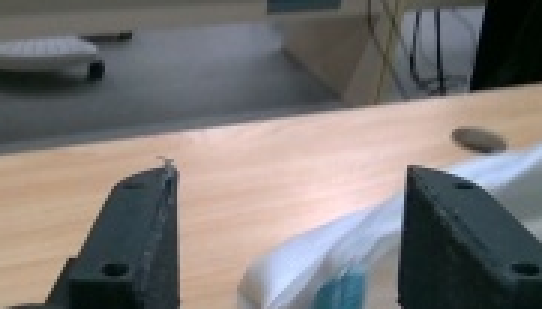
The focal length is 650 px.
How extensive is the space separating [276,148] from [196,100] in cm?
135.7

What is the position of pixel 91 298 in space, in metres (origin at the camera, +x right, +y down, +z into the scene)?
(-0.021, 0.017, 0.073)

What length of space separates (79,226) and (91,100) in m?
1.448

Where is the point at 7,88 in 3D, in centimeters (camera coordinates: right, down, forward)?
(-75.8, -18.9, 182.3)

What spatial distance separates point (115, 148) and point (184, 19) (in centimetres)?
106.2

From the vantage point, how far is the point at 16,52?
1.814m

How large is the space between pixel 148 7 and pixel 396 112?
0.981m

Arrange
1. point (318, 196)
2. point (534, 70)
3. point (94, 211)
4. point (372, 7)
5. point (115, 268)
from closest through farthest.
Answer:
point (115, 268) → point (94, 211) → point (318, 196) → point (534, 70) → point (372, 7)

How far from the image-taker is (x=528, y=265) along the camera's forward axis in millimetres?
76

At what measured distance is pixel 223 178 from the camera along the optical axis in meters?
0.501

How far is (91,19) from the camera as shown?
1.438 meters

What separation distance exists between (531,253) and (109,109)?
1771 mm

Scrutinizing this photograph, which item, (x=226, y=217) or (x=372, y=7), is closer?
(x=226, y=217)

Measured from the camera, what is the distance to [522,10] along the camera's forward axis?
5.148 ft

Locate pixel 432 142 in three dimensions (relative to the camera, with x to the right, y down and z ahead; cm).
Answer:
(14.1, -1.0, 58.8)

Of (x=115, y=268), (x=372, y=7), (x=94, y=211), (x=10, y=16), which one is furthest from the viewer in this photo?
(x=372, y=7)

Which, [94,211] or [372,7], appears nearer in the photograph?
[94,211]

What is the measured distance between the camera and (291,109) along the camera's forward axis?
189.2 centimetres

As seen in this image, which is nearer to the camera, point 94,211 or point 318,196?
point 94,211

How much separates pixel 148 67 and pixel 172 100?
0.755ft

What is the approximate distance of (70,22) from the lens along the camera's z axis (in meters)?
1.417

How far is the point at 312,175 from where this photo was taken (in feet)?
1.697

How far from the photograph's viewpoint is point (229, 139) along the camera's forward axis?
55.4 centimetres
